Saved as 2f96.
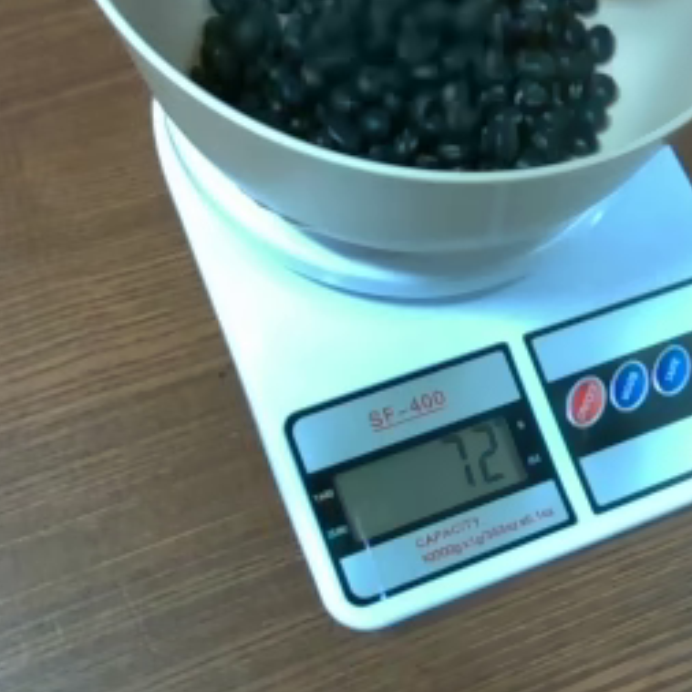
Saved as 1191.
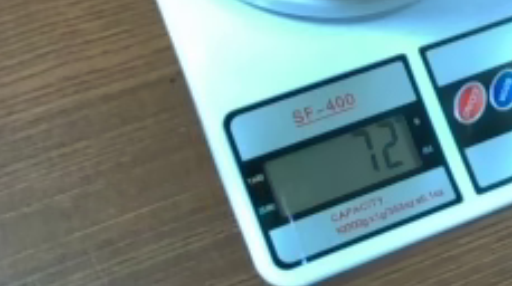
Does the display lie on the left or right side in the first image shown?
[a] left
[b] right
[b]

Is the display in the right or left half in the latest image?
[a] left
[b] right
[b]

